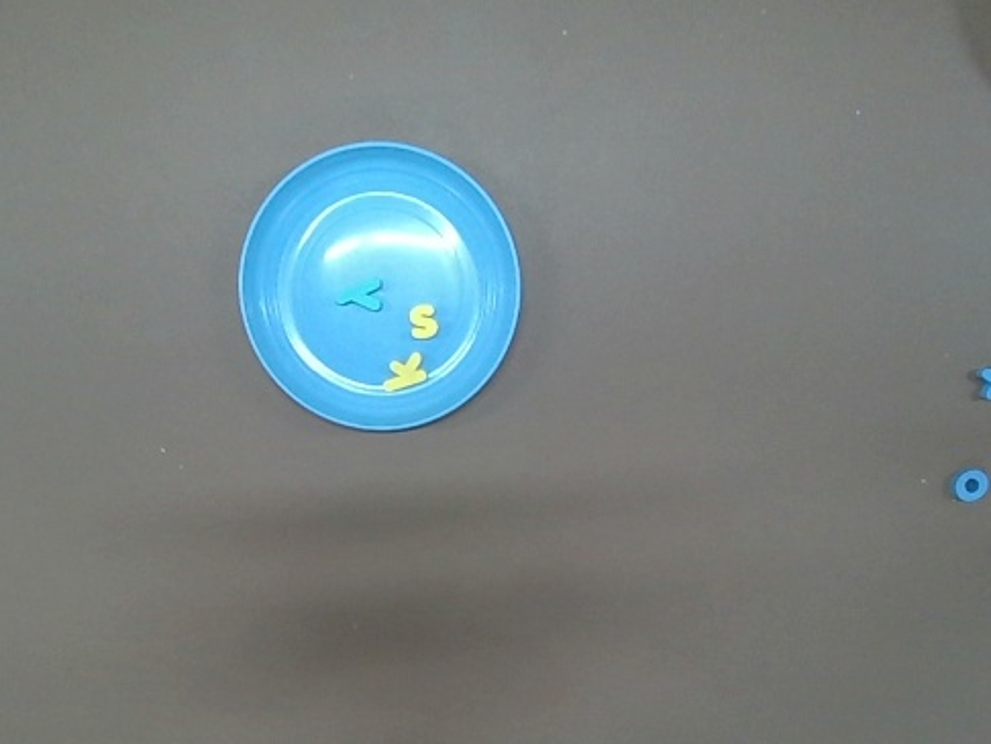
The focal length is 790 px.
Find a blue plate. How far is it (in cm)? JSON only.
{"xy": [380, 261], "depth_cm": 57.0}
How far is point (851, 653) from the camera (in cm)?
64.0
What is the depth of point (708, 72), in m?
0.548
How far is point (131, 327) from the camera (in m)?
0.586
